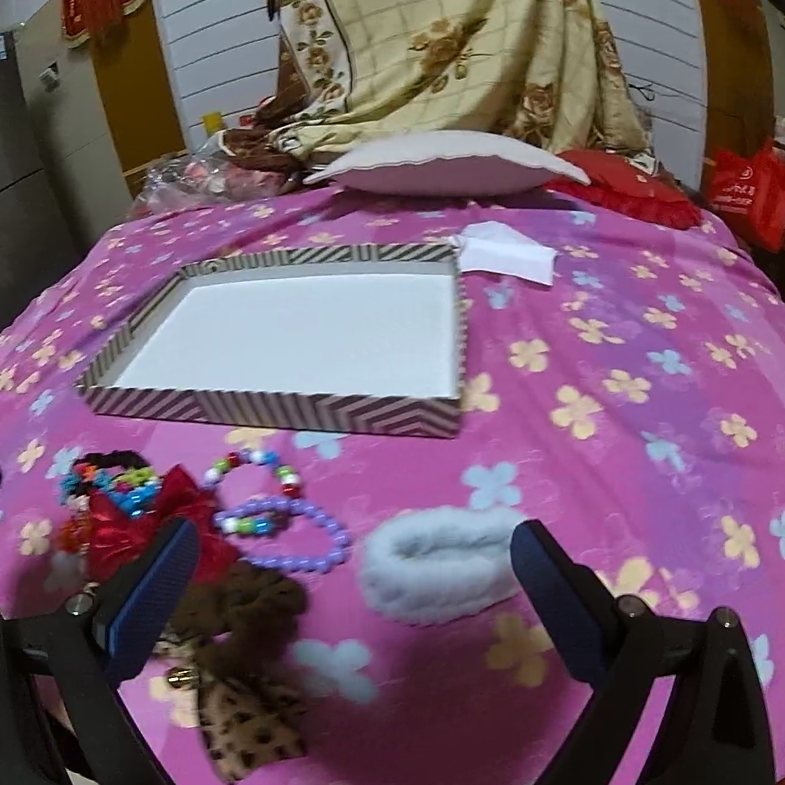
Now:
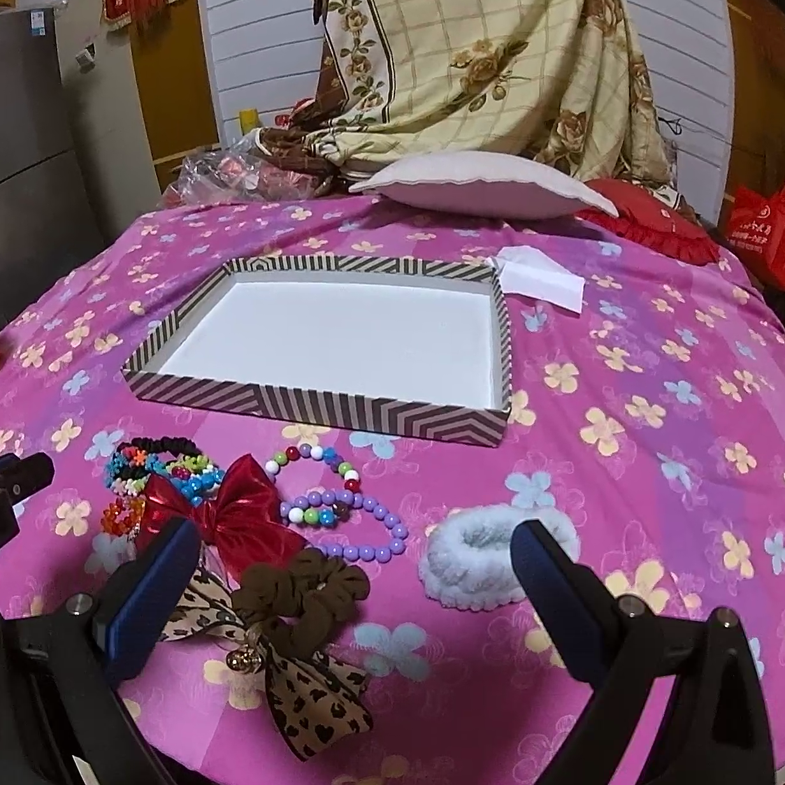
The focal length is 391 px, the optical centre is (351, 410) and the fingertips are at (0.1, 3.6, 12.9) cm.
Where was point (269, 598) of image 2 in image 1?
[198, 615]
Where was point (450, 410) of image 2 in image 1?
[392, 401]
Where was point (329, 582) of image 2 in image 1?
[260, 597]
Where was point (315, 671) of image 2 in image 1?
[248, 691]
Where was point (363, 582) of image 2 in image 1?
[298, 595]
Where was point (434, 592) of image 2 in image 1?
[377, 607]
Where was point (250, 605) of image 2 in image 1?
[183, 622]
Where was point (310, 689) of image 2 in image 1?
[235, 712]
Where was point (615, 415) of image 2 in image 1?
[591, 393]
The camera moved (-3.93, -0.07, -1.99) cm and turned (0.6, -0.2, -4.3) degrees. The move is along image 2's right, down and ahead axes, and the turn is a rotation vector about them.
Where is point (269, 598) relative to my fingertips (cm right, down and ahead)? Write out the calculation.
Match in image 1: (198, 615)
Lens distortion: too large to triangulate
Estimated depth ~ 17.9 cm
Right of the camera ~ -4.2 cm
Down from the camera ~ 9.5 cm
From the fingertips = (right, down, depth) - fingertips = (-4.2, 9.5, 17.9) - (0.1, 3.6, 12.9) = (-4.3, 5.9, 5.0) cm
Is that point where the fingertips would close? no
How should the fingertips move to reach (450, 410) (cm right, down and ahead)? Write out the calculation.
Match in image 1: (392, 401)
Lens distortion: small
Corrected for the turn = (392, 401) rotated by (-0.6, 0.2, 4.3) degrees = (394, 408)
Disparity in x = 394 - 450 = -56 px
Pixels from centre = 394 - 351 = 43 px
Depth = (focal length * move right - pixels from centre * move ahead) / disparity = (391 * (-3.93) - 43 * (-1.99)) / (-56) = (-1536.63 - (-85.57)) / (-56) = -1451.06 / (-56) = 25.9 cm
Right of the camera ~ 6.7 cm
Down from the camera ~ -0.1 cm
From the fingertips = (right, down, depth) - fingertips = (6.7, -0.1, 25.9) - (0.1, 3.6, 12.9) = (6.6, -3.7, 13.0) cm
Is that point where the fingertips would close? no
